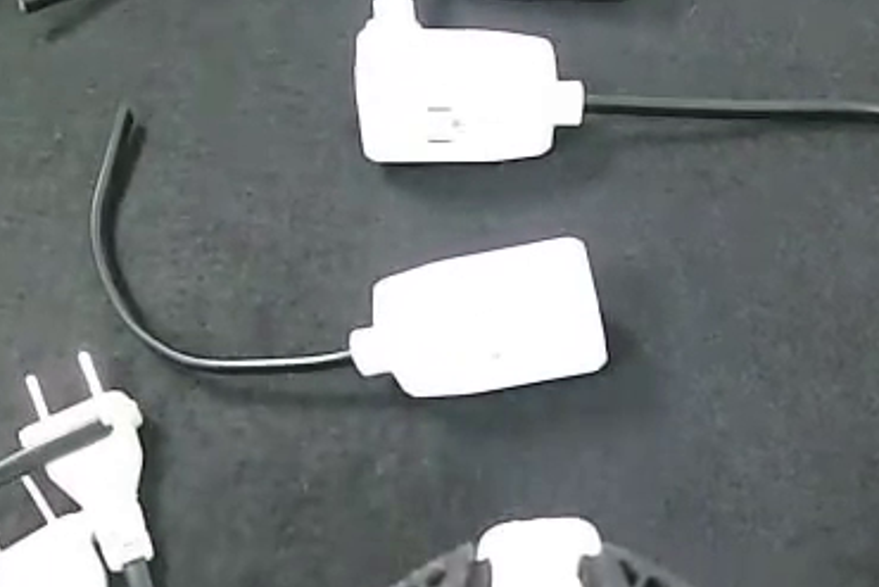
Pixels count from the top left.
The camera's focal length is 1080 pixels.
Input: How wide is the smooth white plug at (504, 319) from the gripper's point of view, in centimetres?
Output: 3.0 cm
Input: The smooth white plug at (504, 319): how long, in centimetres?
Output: 5.6 cm
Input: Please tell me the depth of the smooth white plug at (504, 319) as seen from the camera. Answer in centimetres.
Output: 23.1 cm
